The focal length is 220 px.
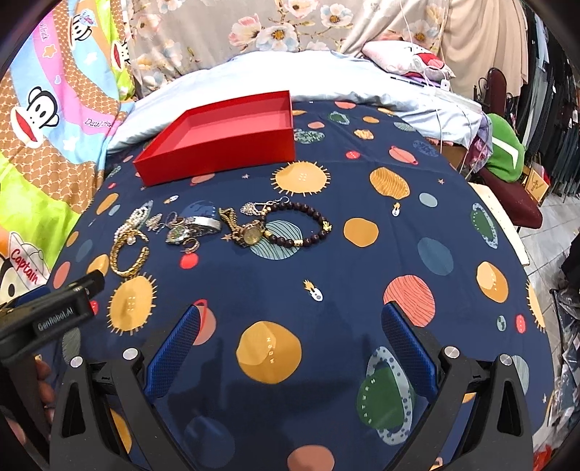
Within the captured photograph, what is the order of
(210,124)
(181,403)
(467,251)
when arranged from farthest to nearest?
(210,124)
(467,251)
(181,403)

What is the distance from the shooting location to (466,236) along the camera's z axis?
0.190 m

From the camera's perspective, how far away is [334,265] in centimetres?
18.6

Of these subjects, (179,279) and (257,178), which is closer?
(179,279)

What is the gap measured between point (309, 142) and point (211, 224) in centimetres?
20.4

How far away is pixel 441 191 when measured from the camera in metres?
0.236

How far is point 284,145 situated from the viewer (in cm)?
26.4

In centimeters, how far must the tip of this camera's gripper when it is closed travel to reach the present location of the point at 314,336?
4.0

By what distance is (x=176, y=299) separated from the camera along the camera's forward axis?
0.177 m

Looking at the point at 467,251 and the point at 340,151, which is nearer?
the point at 467,251

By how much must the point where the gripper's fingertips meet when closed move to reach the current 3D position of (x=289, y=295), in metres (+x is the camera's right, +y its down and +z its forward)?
(-0.002, 0.004, 0.043)

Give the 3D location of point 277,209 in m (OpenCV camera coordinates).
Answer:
(-0.015, -0.036, 0.232)

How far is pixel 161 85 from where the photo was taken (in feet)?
2.900

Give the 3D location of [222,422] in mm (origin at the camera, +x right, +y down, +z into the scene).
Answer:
(-47, 123, 113)

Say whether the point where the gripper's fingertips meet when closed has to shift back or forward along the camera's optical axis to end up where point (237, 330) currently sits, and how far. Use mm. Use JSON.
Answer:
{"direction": "forward", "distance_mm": 28}

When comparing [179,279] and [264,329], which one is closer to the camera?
[264,329]

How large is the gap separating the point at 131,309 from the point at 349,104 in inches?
21.13

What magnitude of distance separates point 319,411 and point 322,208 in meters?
0.184

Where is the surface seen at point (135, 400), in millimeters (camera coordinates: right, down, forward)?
(-47, 47, 43)

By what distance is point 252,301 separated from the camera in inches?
6.77

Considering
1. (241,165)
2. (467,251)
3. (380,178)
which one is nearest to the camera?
(467,251)

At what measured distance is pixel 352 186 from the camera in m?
0.247

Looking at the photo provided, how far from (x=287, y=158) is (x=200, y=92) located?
557 mm

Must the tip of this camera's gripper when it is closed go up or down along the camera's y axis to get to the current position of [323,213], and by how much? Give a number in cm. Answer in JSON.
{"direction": "up", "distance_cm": 6.7}

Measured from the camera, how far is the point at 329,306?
16.4 cm

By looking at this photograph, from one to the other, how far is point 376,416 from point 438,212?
213 millimetres

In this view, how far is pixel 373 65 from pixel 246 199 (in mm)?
1077
